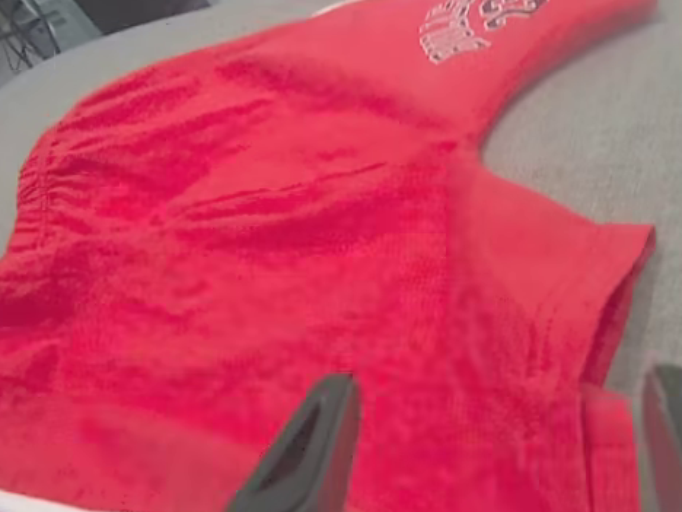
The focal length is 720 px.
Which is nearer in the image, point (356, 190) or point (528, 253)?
point (528, 253)

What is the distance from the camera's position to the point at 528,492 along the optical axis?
159 mm

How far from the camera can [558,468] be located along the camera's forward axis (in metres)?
0.15

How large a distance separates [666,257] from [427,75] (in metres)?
0.15

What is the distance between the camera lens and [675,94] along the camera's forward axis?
0.24 m

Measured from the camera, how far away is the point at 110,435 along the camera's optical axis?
0.26 meters

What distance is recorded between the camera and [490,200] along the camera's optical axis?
21.9 centimetres

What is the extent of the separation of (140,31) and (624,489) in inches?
23.23

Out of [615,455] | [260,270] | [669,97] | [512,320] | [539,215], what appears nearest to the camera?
[615,455]

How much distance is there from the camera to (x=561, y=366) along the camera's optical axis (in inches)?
6.43

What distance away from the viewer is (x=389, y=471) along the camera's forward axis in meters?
0.20

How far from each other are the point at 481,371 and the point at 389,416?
37 millimetres

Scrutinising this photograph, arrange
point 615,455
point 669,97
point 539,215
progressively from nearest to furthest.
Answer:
1. point 615,455
2. point 539,215
3. point 669,97

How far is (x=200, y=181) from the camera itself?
1.166 ft

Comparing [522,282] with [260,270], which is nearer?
[522,282]

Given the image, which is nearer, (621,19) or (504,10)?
(621,19)

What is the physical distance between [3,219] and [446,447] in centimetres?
34.7

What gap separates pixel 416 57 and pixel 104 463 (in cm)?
21.1

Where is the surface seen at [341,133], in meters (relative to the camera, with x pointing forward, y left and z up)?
(0.318, -0.001, 0.052)

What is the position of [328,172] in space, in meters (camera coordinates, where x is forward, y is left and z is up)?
(0.301, 0.004, 0.033)

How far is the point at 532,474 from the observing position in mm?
160

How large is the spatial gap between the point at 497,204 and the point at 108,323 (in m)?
0.16

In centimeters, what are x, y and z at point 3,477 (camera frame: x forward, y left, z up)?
(25.6, 11.0, -7.4)
